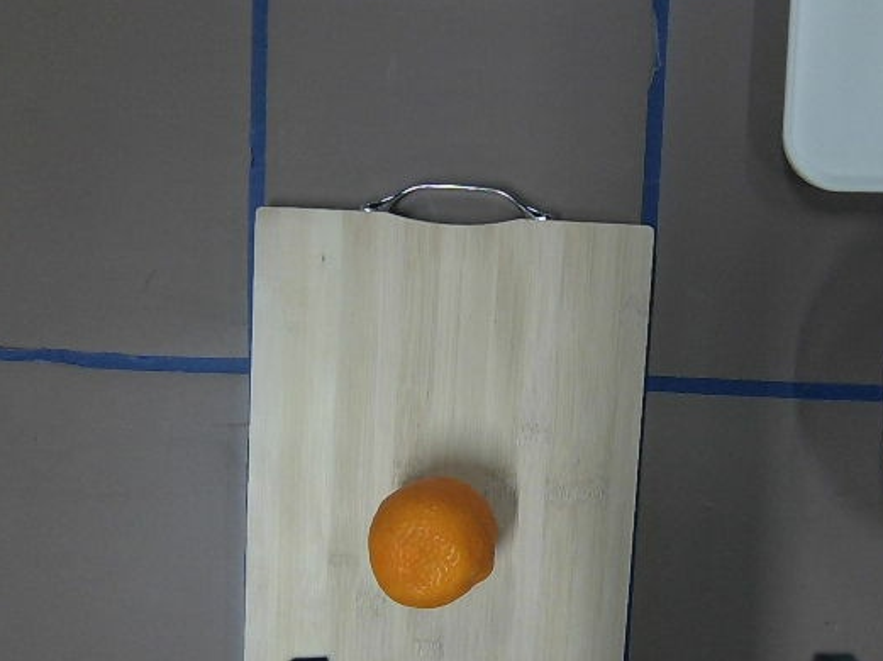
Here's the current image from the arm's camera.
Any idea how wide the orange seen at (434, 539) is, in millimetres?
72 mm
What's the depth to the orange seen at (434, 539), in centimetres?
42.0 cm
